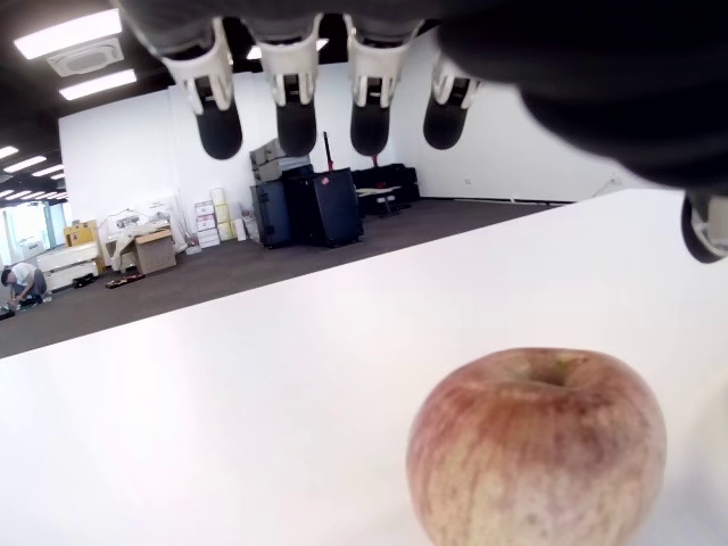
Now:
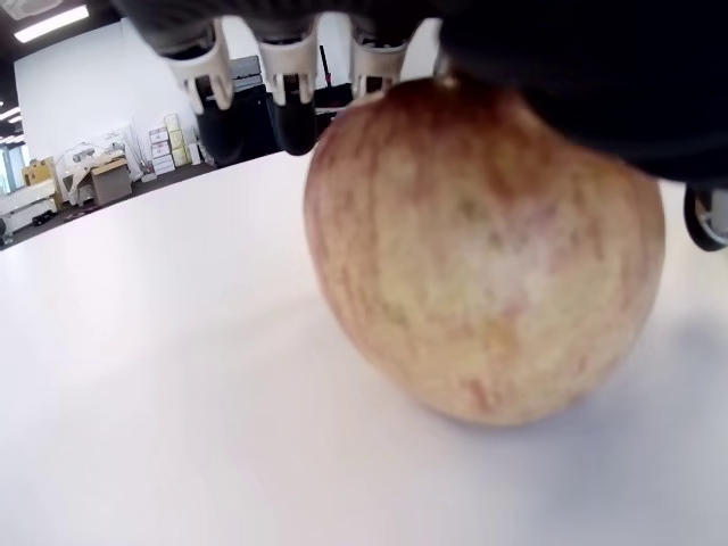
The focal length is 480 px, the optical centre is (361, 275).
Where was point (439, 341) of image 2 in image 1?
out of view
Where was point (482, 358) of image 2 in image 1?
out of view
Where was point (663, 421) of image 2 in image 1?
out of view
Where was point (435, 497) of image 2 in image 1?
out of view
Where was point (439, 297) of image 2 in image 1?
out of view
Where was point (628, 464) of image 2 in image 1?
out of view
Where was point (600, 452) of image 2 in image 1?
out of view
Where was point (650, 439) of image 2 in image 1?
out of view
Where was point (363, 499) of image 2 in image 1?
out of view
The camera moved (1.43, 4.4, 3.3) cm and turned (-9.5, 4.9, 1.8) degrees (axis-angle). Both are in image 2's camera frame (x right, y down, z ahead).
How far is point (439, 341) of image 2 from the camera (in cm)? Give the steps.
Same point in image 1: out of view, so can't triangulate
Depth: about 7.2 cm
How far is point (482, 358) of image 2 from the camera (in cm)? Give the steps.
Same point in image 1: out of view, so can't triangulate
Depth: about 7.0 cm
